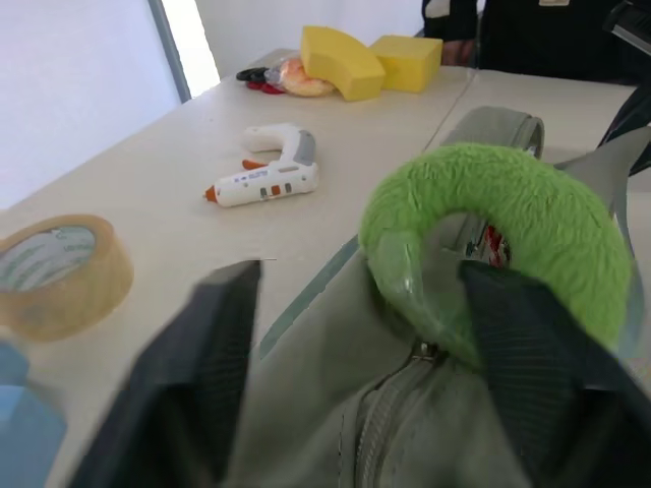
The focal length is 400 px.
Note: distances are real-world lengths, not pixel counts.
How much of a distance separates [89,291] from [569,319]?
0.322 meters

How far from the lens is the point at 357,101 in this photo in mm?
585

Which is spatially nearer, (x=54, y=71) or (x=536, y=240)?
(x=536, y=240)

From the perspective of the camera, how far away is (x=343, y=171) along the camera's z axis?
1.464ft

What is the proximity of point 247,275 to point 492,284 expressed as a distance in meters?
0.059

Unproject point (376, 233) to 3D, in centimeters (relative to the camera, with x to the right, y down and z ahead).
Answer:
(1.4, -0.4, 10.9)

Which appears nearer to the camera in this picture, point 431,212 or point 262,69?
point 431,212

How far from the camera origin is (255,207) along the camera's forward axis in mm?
406

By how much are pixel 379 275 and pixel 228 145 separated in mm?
444

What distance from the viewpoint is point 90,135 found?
2.299ft

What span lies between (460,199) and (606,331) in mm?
45

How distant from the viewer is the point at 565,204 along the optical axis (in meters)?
0.094

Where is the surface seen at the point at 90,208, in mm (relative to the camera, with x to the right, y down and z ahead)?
(-249, -40, 422)

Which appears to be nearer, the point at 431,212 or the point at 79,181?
the point at 431,212

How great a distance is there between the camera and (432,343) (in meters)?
0.104

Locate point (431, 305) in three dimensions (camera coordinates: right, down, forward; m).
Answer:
(0.027, 0.015, 0.103)

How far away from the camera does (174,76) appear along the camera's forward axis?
0.836 meters

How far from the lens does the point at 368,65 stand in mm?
553

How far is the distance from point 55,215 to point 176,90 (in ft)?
1.730

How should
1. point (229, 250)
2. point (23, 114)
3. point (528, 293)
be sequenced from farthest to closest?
point (23, 114) → point (229, 250) → point (528, 293)

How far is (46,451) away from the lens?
0.762 feet

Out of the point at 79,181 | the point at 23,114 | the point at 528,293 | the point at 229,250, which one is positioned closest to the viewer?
the point at 528,293

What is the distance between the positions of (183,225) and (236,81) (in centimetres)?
38.4
